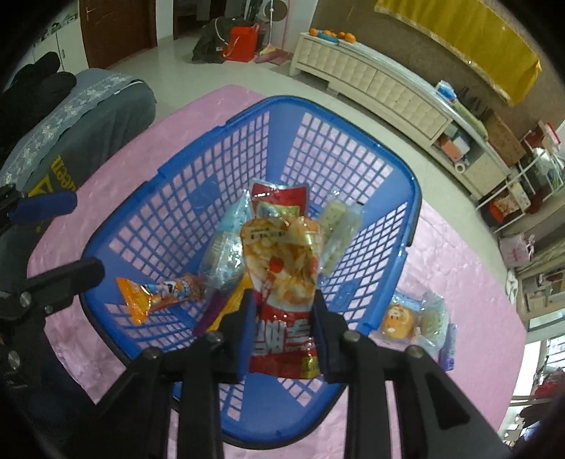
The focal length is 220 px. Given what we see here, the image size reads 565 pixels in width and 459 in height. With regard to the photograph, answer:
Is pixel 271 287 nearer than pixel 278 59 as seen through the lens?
Yes

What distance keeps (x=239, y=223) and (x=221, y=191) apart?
58 mm

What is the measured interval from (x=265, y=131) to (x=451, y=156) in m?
1.49

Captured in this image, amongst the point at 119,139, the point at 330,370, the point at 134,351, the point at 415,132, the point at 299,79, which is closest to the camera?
the point at 330,370

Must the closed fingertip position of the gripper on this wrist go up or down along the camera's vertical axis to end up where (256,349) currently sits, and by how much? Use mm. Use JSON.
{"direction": "down", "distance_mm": 20}

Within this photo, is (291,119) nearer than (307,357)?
No

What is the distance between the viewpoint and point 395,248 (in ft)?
0.48

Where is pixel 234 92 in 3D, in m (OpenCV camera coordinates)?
(-0.105, -0.315, 0.376)

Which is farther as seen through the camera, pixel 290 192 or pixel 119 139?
pixel 119 139

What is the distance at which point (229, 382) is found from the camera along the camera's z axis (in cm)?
6.3

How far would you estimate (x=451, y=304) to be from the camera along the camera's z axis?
0.905ft

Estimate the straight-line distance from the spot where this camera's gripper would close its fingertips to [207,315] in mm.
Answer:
116

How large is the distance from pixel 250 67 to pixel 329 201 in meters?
1.63

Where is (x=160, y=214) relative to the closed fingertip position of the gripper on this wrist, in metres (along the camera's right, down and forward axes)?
(-0.100, -0.056, 0.023)

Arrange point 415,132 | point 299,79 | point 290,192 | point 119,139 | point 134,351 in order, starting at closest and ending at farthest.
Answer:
point 134,351 → point 290,192 → point 119,139 → point 415,132 → point 299,79

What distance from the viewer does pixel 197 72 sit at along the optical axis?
1.12 metres

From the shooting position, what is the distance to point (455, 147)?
98.8 centimetres

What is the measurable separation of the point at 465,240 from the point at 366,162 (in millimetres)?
1265

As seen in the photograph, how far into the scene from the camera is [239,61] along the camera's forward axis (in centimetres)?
125.7

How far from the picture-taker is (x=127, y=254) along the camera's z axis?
0.464 ft

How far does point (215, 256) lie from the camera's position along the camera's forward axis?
0.557ft

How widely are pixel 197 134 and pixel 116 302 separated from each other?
0.30 meters

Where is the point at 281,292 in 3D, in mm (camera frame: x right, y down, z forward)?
(-1, 27, 111)

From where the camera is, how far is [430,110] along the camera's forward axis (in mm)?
919

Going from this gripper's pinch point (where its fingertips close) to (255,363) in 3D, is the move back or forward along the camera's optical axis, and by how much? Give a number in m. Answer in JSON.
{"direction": "back", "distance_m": 0.029}

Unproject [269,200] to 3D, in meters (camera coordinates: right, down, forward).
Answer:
(-0.017, -0.048, 0.261)

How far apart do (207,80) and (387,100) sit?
1.18 m
